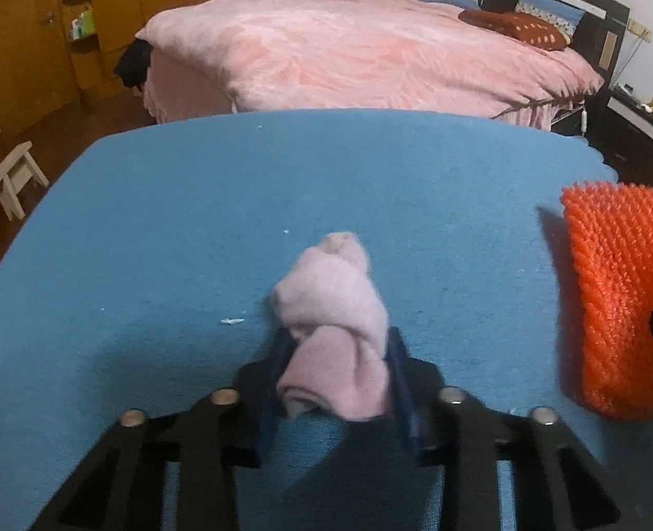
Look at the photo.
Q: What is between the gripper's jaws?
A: A bunched-up pink cloth item
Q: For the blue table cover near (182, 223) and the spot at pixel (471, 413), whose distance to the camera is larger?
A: The blue table cover near (182, 223)
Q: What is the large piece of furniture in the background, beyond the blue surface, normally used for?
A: It is a bed, normally used for sleeping and resting.
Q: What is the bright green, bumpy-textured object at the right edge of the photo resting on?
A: The bumpy-textured object at the right is orange, not green, and it rests on the blue surface.
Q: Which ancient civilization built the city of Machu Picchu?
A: The Inca
